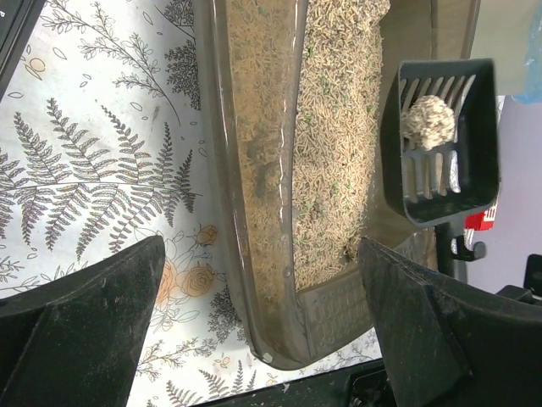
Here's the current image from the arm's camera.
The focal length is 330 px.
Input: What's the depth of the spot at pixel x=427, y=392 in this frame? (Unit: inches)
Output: 3.4 in.
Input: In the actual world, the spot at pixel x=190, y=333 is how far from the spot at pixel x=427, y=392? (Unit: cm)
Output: 22.9 cm.
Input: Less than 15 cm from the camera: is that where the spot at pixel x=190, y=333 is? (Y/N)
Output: N.
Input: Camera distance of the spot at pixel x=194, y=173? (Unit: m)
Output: 0.261 m.
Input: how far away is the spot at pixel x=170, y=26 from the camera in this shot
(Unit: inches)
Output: 9.1 in.
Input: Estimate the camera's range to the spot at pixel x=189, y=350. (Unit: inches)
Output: 11.2 in.
